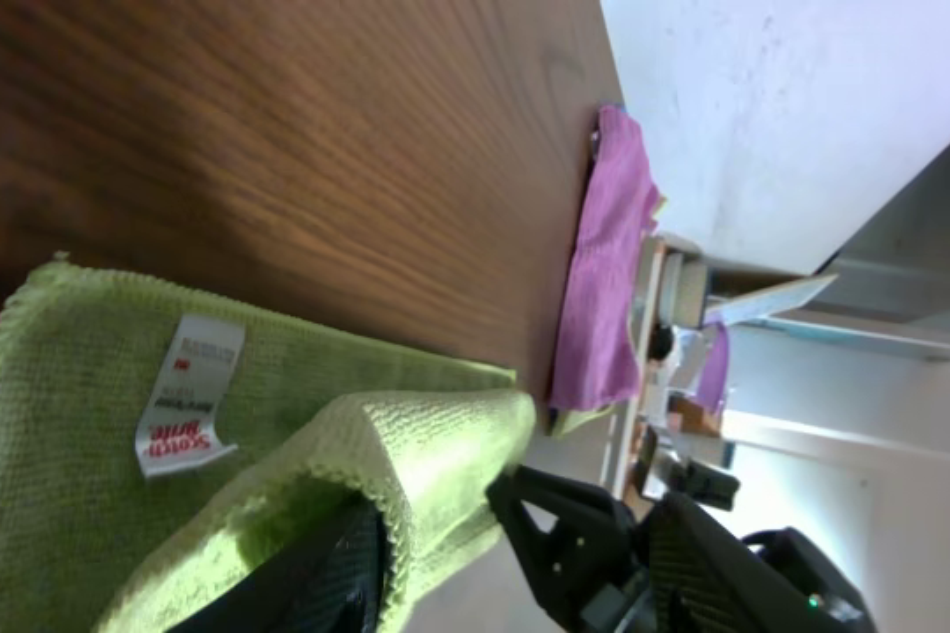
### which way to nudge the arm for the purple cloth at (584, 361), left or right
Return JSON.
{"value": "right"}

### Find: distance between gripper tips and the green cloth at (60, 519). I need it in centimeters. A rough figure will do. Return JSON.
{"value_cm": 9}

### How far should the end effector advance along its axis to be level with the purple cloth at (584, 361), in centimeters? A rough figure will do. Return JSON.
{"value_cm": 38}

